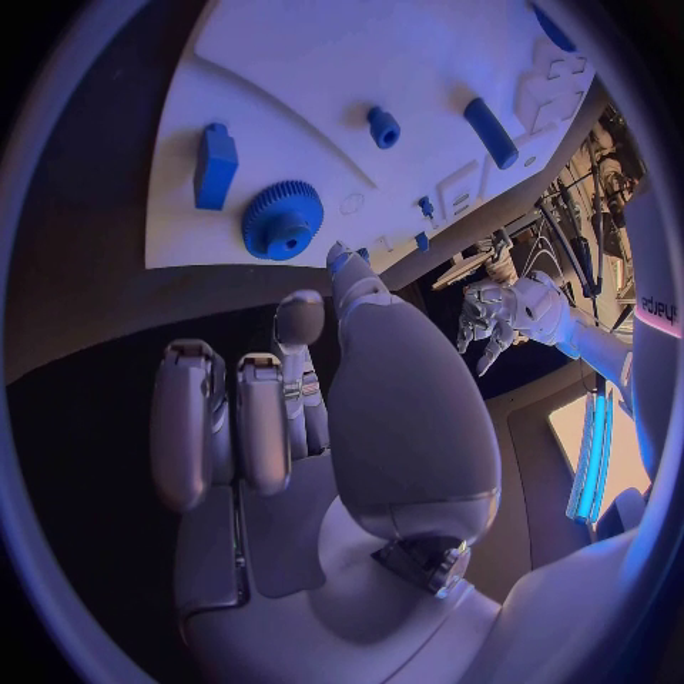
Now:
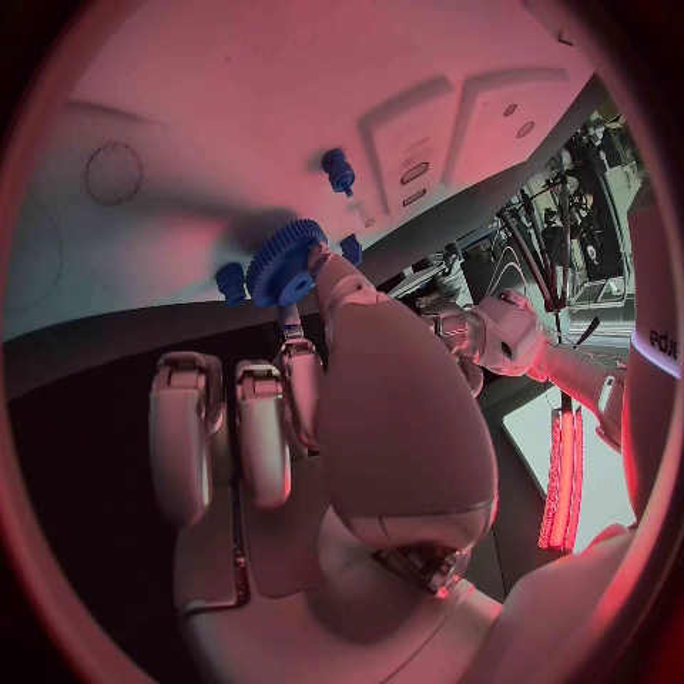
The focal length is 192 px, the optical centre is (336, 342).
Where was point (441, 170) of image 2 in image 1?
[477, 194]
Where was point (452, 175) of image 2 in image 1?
[484, 194]
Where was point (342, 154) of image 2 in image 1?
[428, 198]
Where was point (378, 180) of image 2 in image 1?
[442, 205]
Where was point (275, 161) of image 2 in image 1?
[402, 203]
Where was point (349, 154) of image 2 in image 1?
[430, 197]
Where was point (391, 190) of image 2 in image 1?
[448, 209]
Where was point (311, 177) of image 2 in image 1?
[412, 207]
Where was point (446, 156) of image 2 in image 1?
[479, 187]
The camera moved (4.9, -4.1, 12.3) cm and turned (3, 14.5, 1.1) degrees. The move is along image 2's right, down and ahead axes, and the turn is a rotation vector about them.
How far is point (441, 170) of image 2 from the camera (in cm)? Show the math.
Same point in image 1: (477, 194)
Lens distortion: too large to triangulate
Depth by eye ≈ 12.2 cm
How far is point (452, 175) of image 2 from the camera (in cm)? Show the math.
Same point in image 1: (484, 194)
Lens distortion: too large to triangulate
Depth by eye ≈ 13.4 cm
